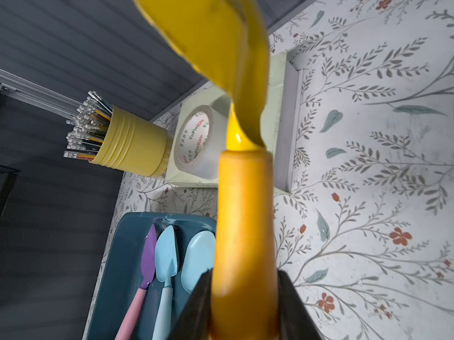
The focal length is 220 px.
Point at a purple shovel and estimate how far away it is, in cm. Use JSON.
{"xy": [148, 266], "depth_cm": 43.6}
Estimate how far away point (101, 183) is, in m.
0.720
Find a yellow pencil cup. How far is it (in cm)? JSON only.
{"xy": [135, 149], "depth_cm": 41.9}
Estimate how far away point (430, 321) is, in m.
0.161
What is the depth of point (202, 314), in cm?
6.6
